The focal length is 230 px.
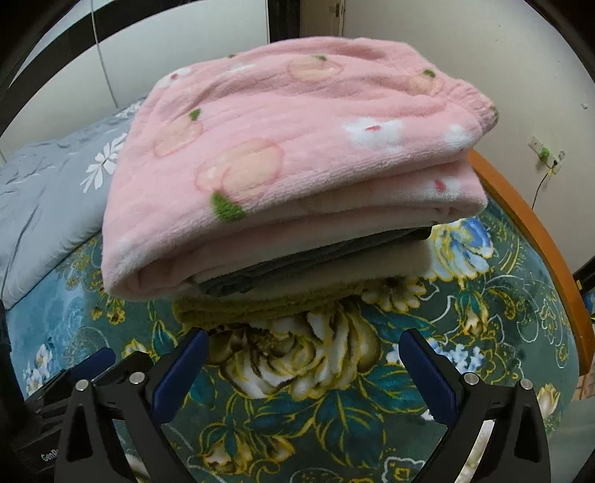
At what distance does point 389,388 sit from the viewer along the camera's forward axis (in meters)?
0.166

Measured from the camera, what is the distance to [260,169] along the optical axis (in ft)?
0.275

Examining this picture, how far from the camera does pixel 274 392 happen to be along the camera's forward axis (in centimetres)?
17.4

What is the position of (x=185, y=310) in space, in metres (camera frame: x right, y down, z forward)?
(-0.102, 0.061, 0.184)

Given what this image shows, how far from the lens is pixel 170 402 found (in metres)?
0.057

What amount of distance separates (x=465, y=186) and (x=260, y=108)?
0.406ft

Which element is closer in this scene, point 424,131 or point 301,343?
point 424,131

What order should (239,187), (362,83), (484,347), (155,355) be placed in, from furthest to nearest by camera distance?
(155,355) > (484,347) > (362,83) > (239,187)

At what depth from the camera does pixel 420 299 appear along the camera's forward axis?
0.213m

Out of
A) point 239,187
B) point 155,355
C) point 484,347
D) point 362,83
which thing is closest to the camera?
point 239,187

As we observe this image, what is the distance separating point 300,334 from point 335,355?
0.129 feet

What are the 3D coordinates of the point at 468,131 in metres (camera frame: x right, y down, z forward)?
(0.092, -0.063, 0.089)

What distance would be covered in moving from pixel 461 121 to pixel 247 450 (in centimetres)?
29.6

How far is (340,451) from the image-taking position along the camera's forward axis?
136 mm

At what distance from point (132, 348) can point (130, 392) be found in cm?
26.3

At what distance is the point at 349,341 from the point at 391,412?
0.084 m

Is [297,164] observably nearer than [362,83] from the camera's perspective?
Yes

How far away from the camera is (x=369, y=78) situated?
0.386ft

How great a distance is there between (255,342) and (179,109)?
0.690 ft

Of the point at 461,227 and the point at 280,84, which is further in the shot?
the point at 461,227

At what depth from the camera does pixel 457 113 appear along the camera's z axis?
0.095 meters

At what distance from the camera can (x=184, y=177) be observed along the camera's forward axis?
9.1cm

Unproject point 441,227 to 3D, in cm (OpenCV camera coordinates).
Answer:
(19.4, -2.3, 26.6)
